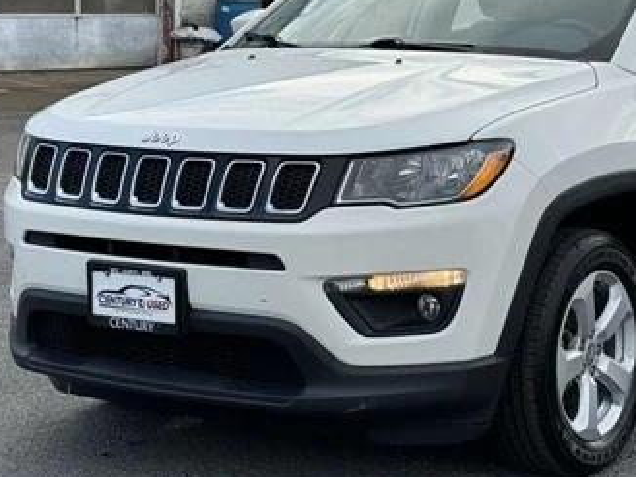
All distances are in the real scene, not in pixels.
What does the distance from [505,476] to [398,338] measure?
31.4 inches

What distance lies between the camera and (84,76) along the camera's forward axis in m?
18.6

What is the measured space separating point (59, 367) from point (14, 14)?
48.4ft

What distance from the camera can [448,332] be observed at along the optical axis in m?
4.04

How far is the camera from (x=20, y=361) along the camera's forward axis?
4537 mm

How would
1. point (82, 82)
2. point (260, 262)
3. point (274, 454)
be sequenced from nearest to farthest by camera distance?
point (260, 262) < point (274, 454) < point (82, 82)

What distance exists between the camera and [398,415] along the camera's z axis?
4081 millimetres

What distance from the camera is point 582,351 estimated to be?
452cm

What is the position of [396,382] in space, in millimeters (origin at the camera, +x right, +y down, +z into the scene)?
(215, 393, 4030)

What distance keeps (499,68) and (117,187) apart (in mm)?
1280

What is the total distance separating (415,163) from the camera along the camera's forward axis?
13.2ft

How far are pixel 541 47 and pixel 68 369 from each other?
6.14 ft

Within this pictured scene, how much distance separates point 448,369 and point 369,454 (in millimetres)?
857

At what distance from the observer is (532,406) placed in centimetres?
429

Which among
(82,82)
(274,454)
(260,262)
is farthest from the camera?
(82,82)

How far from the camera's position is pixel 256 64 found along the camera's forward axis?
502cm

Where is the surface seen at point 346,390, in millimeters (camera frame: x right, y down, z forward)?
(77, 411, 4014)

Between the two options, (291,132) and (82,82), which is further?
(82,82)

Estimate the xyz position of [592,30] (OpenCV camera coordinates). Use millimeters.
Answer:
(930, -707, 4919)

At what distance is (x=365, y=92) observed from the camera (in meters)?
4.37

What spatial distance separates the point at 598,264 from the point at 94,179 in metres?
1.53

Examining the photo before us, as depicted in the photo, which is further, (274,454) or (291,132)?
(274,454)

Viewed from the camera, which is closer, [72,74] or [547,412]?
[547,412]
